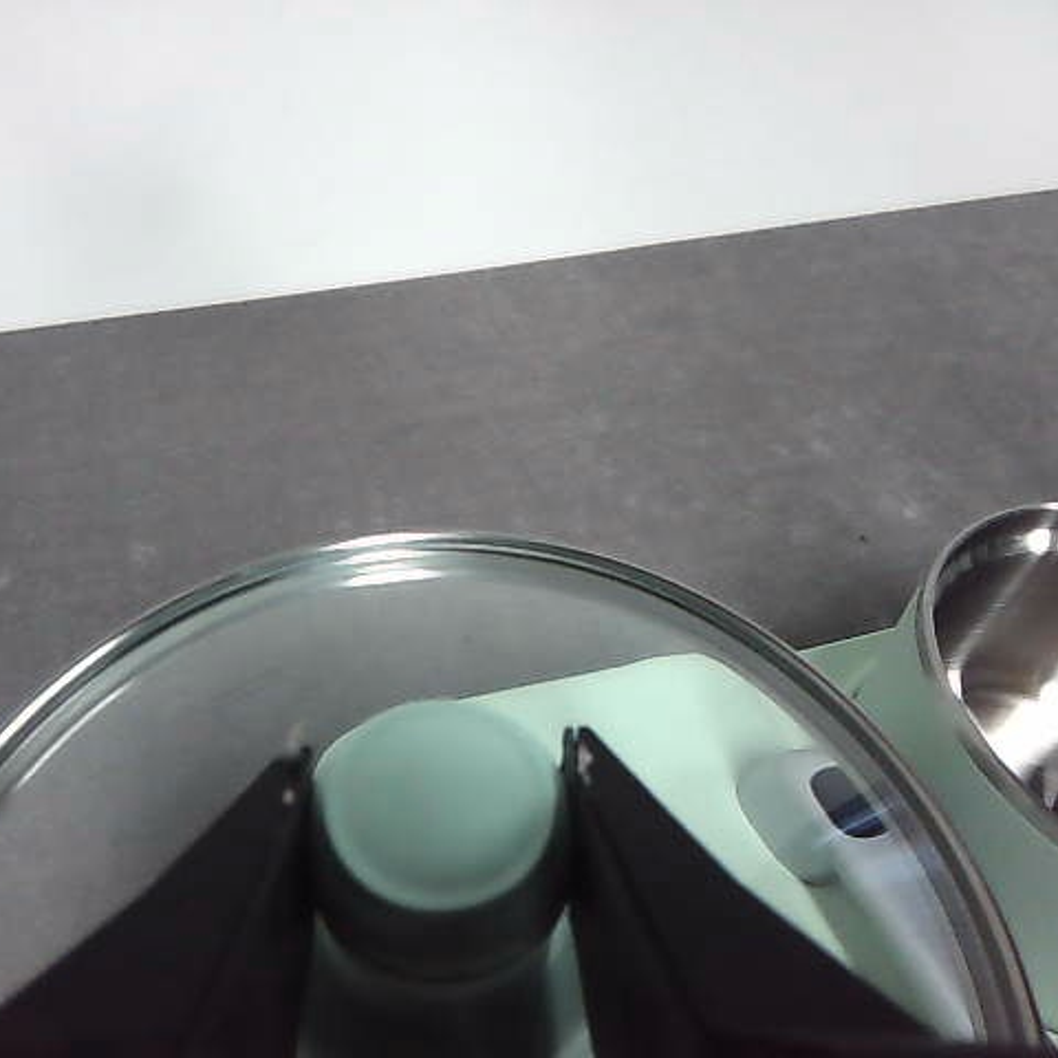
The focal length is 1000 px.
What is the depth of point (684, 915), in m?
0.080
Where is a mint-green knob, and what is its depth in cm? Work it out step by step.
Location: (439, 805)
Endpoints: (436, 701), (443, 977)
Apparent size = √((443 − 436)² + (977 − 701)²) = 276 px
True size ≈ 2.9 cm
Depth = focal length × true size ÷ apparent size = 1000 × 2.9 ÷ 276 = 10.5 cm
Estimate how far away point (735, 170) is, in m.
0.700
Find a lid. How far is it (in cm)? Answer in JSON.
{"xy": [547, 638], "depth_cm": 18.7}
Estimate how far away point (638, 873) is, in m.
0.087
